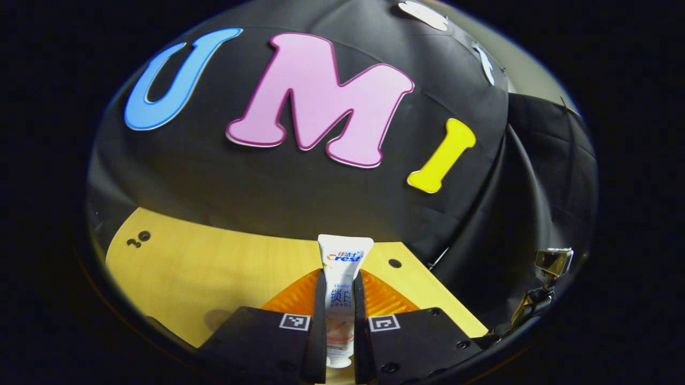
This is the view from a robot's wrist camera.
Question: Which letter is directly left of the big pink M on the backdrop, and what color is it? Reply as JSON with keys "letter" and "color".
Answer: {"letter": "U", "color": "blue"}

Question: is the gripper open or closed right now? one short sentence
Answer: The gripper is closed around an object.

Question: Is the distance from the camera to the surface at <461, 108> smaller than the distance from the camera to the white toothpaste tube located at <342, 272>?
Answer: No

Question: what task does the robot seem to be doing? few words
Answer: Picking up or placing a toothpaste tube

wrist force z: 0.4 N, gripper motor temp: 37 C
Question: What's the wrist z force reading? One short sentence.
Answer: The wrist z force reads 0.4 N.

